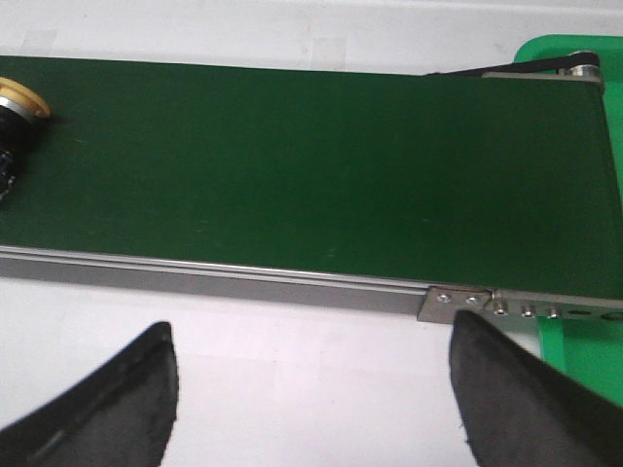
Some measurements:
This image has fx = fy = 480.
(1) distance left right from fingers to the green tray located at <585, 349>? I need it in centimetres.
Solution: Right: 17.5 centimetres.
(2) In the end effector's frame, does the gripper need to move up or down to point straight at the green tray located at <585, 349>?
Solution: Down.
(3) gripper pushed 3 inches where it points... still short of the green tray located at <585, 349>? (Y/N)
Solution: Y.
